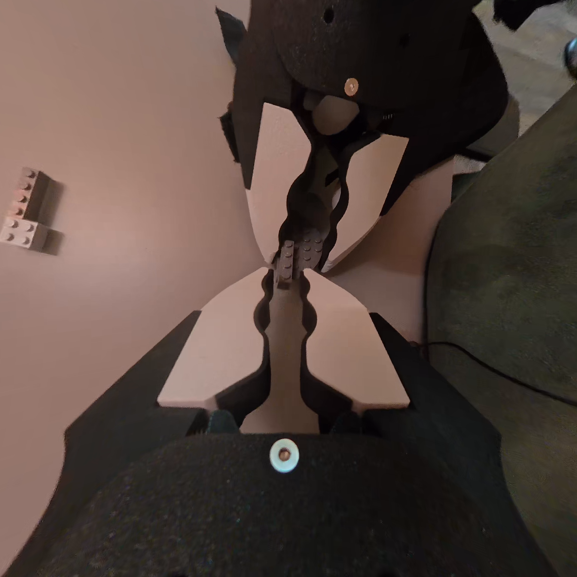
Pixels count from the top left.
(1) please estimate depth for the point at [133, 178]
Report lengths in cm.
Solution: 17.0
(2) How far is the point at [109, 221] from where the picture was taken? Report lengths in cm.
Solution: 16.6
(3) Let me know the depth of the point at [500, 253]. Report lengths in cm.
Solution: 15.6
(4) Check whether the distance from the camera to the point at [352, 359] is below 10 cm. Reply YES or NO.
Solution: YES
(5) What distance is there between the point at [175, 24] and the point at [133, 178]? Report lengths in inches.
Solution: 4.9
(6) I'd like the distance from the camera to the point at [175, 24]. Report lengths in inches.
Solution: 7.2
